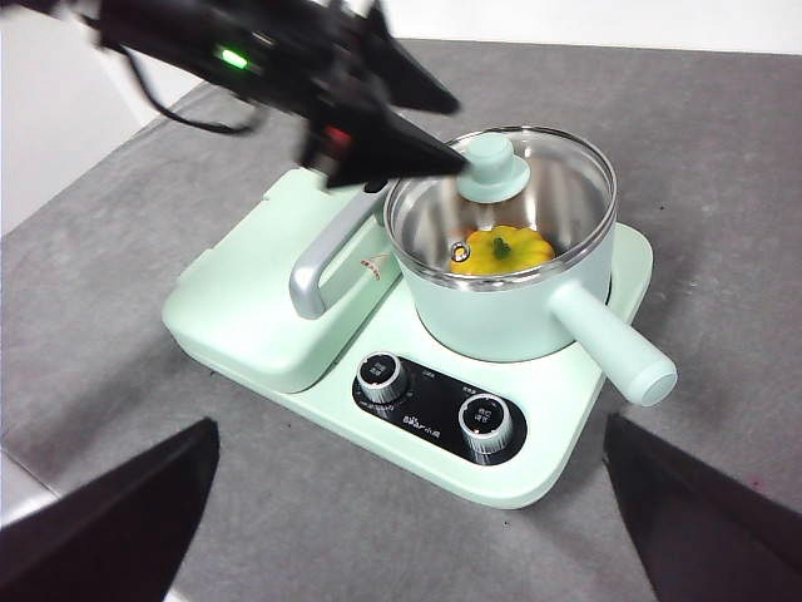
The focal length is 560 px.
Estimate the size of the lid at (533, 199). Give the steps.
Real span ≈ 15.4 cm
Endpoints: (389, 234), (614, 181)
Span in pixels = sqrt((614 - 389)^2 + (234 - 181)^2) = 231 px
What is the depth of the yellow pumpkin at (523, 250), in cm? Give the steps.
Real span ≈ 5.8 cm
Endpoints: (470, 250), (553, 250)
Span in pixels = 553 - 470 = 83 px
Depth = focal length * real span / span in pixels = 560 * 5.8 / 83 = 39.1 cm
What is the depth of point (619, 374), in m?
0.316
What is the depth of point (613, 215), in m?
0.358
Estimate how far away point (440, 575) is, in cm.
37.6
